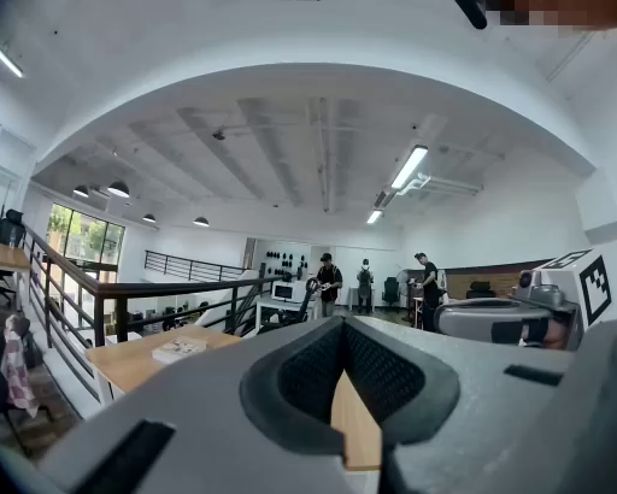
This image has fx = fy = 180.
Operator: Would you say the point at (416, 234) or the point at (464, 175) is farther from the camera?
Robot: I think the point at (416, 234).
Operator: Would you say the point at (366, 129) or the point at (298, 181) is farther from the camera?
Robot: I think the point at (298, 181).
Operator: Would you say the point at (253, 94) or the point at (236, 340) is farther from the camera?
Robot: I think the point at (236, 340).
